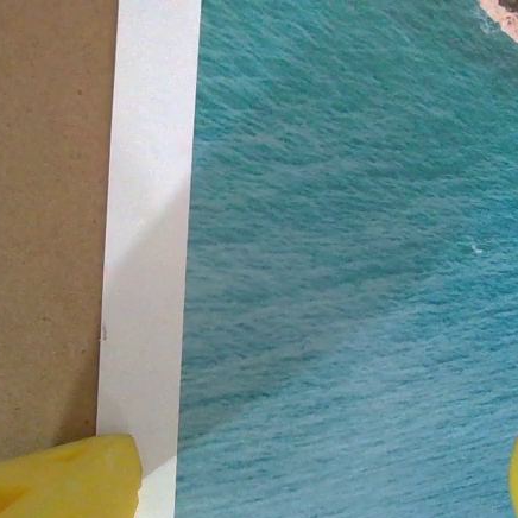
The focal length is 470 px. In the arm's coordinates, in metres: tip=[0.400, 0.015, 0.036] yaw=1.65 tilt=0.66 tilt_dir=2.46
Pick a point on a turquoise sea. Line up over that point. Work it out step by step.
Turquoise sea: at (396, 309)
Spot straight below the gripper: (282, 434)
Gap right in the picture ≈ 0.033 m
Gap up in the picture ≈ 0.028 m
Picture right, in the arm's axes = (cos(yaw), sin(yaw)) = (cos(1.65), sin(1.65)) = (-0.079, 0.997)
Picture up, in the arm's axes = (-sin(yaw), cos(yaw)) = (-0.997, -0.079)
Move = gap right · picture right + gap up · picture up = 0.033 · (-0.079, 0.997) + 0.028 · (-0.997, -0.079) = (-0.031, 0.031) m
Target = tip + move = (0.400, 0.015) + (-0.031, 0.031) = (0.369, 0.046) m
Distance to move = √((-0.031)² + 0.031²) = 0.044 m
Lined up before the move (within 0.02 m)? 0.044 ≥ 0.02, so no
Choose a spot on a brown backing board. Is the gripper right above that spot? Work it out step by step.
Brown backing board: at (20, 70)
Spot straight below the gripper: (282, 434)
Gap right in the picture ≈ -0.053 m
Gap up in the picture ≈ 0.074 m
Picture right, in the arm's axes = (cos(yaw), sin(yaw)) = (cos(1.65), sin(1.65)) = (-0.079, 0.997)
Picture up, in the arm's axes = (-sin(yaw), cos(yaw)) = (-0.997, -0.079)
Move = gap right · picture right + gap up · picture up = -0.053 · (-0.079, 0.997) + 0.074 · (-0.997, -0.079) = (-0.070, -0.059) m
Target = tip + move = (0.400, 0.015) + (-0.070, -0.059) = (0.330, -0.044) m
Distance to move = √((-0.070)² + (-0.059)²) = 0.092 m
Lined up (within 0.02 m)? 0.092 ≥ 0.02, so no
